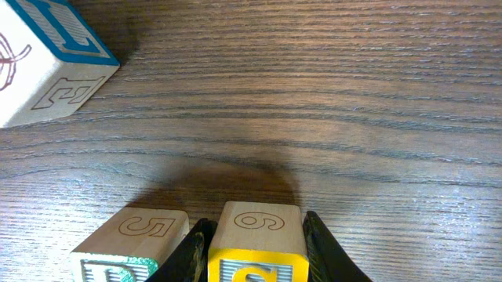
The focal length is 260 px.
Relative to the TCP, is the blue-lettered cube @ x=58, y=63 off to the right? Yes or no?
No
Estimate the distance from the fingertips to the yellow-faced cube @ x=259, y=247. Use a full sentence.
Measured at the fingertips, my distance to the yellow-faced cube @ x=259, y=247 is 2.3cm.
